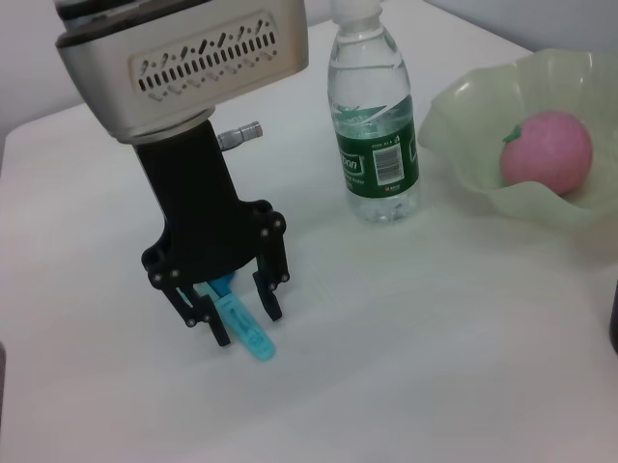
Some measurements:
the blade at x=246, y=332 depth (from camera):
39.6 centimetres.
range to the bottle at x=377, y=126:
41.1 centimetres.
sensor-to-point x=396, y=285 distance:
41.2 centimetres.
